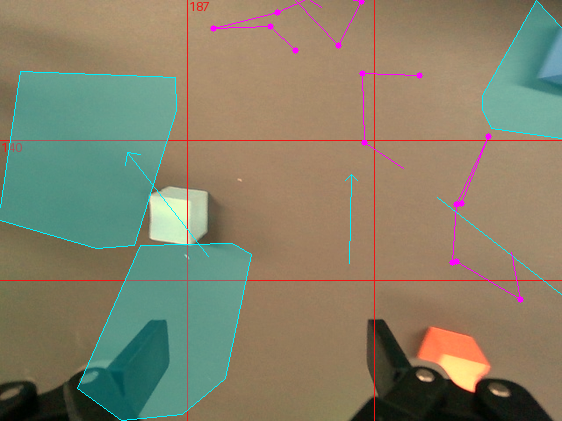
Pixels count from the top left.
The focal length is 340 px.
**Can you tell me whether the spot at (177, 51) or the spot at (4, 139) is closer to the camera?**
spot at (177, 51)

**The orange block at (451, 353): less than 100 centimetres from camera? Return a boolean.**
true

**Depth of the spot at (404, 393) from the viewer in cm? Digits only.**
9.7

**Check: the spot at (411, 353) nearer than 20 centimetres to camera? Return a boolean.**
false

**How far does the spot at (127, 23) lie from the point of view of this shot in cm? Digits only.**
43.6

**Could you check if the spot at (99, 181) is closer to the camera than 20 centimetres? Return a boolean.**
false

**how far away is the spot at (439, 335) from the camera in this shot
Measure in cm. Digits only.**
48.4

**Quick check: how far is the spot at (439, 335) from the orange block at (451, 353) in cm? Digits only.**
3.4

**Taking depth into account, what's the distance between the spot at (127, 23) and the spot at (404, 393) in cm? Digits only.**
50.9

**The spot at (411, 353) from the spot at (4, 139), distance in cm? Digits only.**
69.3

